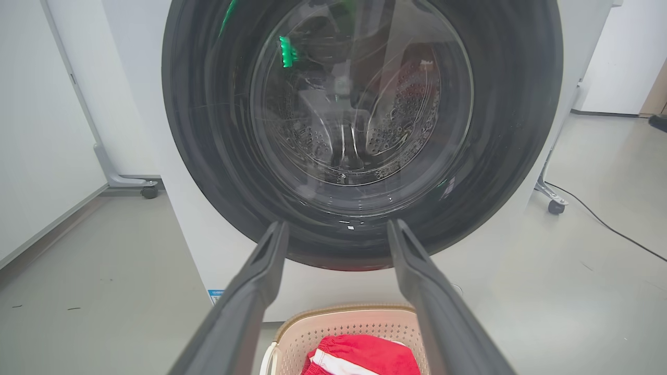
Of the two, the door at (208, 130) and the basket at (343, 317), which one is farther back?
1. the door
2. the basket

2

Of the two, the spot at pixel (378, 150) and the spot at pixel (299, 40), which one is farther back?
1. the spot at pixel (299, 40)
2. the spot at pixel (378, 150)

2

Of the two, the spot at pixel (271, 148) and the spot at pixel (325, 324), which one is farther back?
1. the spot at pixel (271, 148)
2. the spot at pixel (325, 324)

2

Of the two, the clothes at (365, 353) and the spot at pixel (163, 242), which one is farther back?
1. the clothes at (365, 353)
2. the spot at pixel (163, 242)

2

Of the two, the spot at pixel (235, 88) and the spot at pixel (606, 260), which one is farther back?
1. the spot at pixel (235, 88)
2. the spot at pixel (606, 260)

2

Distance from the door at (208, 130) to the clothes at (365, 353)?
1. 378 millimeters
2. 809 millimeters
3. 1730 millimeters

1

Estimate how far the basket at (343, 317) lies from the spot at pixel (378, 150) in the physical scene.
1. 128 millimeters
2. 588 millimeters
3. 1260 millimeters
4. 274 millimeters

4

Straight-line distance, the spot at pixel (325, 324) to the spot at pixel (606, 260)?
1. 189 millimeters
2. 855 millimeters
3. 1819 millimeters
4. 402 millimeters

2

